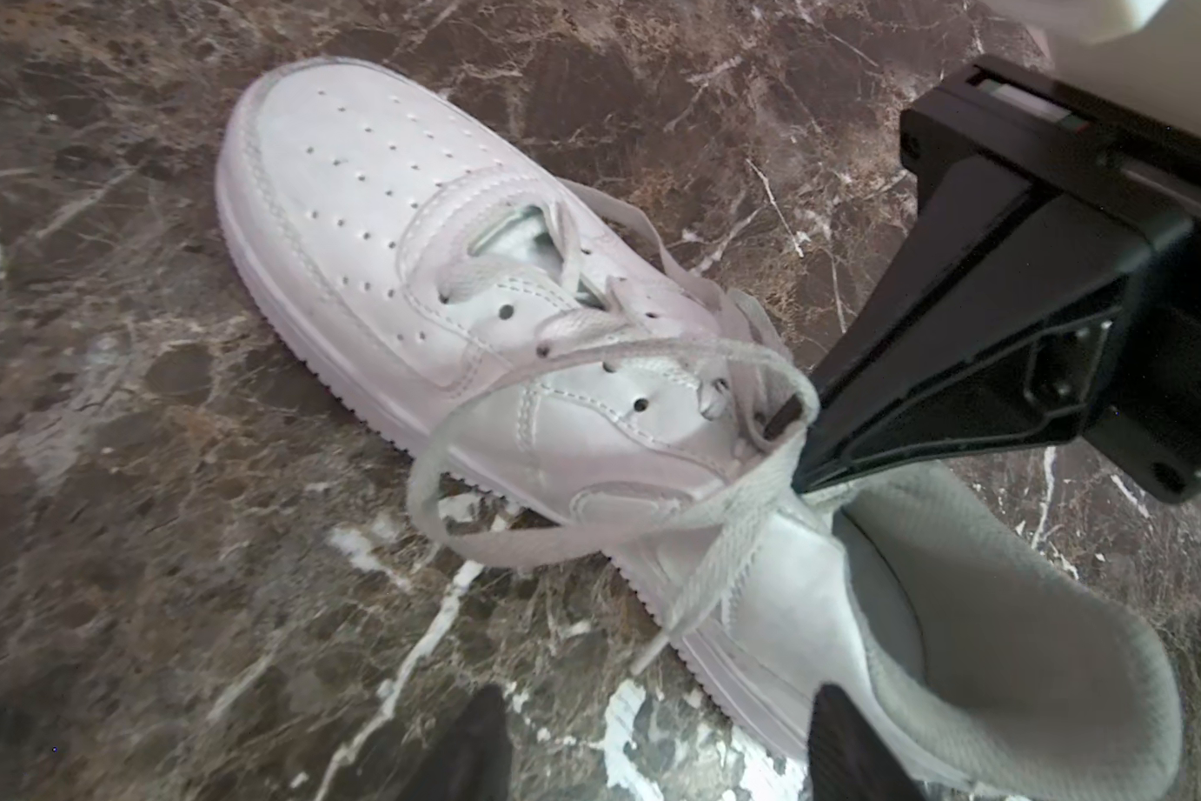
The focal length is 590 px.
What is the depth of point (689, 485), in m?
0.134
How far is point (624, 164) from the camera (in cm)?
26.6
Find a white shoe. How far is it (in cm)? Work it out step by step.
Pixel: (571, 375)
Edge pixels: (218, 177), (1174, 772)
Apparent size = sqrt((1174 - 218)**2 + (772 - 177)**2) = 1126 px
Actual size ~ 26.4 cm
Depth = focal length * actual size / apparent size = 590 * 26.4 / 1126 = 13.8 cm
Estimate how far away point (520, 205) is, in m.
0.156
